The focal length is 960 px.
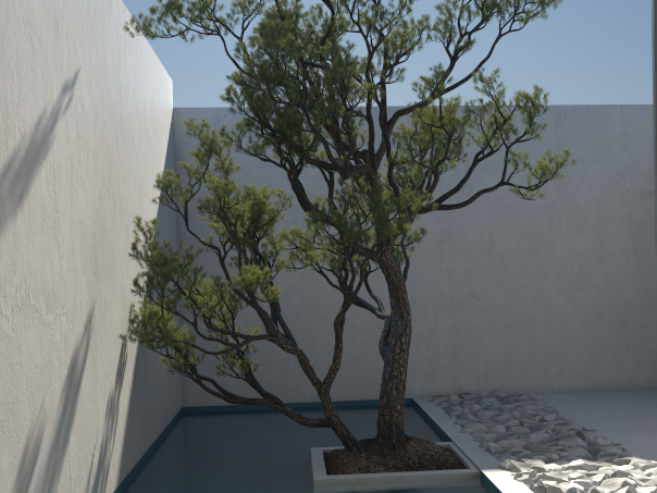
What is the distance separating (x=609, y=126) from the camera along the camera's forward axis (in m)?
9.17

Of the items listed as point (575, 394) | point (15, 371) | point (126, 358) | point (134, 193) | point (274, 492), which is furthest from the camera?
point (575, 394)

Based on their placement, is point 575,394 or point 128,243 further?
point 575,394

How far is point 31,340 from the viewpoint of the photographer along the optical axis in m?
3.91

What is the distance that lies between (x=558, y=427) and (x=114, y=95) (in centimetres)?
384

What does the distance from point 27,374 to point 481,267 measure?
5870mm

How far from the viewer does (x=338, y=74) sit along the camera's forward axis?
4.87m

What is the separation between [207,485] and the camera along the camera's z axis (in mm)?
5775

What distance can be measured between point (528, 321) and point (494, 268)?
1.99 feet

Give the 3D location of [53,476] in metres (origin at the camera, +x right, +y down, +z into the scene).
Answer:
(-1.18, 0.99, 4.17)

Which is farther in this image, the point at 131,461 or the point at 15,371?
the point at 131,461

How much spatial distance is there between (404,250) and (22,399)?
3.17 meters

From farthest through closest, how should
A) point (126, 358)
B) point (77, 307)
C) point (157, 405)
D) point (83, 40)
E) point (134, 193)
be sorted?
point (157, 405) > point (134, 193) > point (126, 358) > point (83, 40) > point (77, 307)

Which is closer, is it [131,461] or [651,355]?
[131,461]

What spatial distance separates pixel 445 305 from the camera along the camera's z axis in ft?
29.7

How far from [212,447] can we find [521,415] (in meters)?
2.50

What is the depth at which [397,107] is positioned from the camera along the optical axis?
909cm

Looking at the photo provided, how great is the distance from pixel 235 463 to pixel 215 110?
376 centimetres

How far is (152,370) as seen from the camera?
7.17 meters

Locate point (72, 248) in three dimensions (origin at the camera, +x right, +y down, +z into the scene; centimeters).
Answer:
(-122, 1, 470)

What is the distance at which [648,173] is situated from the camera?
30.1 feet

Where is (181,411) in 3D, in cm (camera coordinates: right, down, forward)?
(-134, 151, 883)

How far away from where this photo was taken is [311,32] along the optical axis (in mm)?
5793
